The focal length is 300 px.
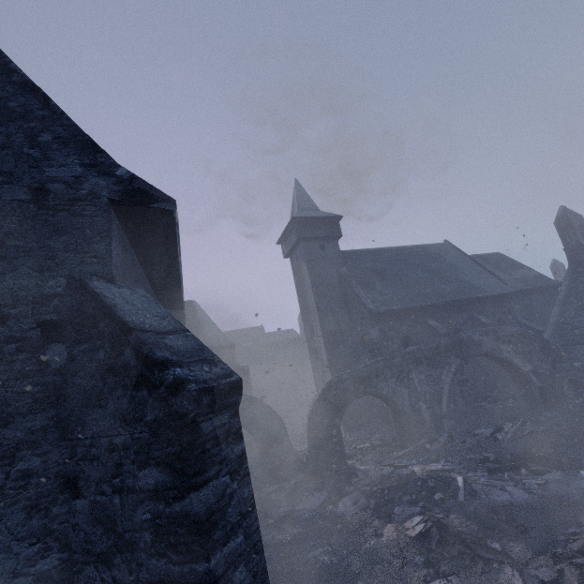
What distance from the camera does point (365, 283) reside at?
2175 centimetres

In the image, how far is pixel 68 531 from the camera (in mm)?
2550

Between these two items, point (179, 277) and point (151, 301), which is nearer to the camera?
point (151, 301)

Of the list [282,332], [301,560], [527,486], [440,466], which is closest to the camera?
[301,560]

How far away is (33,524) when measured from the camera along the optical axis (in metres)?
2.50

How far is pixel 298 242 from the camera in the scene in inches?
904

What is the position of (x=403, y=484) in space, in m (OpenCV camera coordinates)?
(3.63, 6.26, 9.77)

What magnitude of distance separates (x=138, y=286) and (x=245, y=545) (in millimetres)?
3867

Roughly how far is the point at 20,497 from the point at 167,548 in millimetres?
1421

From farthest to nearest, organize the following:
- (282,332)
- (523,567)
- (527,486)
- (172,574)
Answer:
(282,332), (527,486), (523,567), (172,574)

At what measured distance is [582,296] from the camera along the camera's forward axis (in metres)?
21.0

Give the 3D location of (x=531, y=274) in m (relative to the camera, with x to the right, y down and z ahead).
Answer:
(21.43, -1.58, 26.69)

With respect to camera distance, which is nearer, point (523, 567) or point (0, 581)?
point (0, 581)

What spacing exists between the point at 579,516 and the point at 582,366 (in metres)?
13.6

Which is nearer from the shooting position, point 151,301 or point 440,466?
point 151,301

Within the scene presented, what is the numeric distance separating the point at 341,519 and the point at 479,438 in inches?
288

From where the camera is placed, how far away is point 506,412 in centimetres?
1582

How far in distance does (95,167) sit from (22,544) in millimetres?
3613

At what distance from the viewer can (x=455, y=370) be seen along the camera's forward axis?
15.1 metres

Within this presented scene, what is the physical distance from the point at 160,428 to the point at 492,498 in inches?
407

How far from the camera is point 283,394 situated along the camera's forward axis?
3861 cm

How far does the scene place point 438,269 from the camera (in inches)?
972

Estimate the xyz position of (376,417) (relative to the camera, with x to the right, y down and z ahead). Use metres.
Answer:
(5.58, 8.30, 19.81)
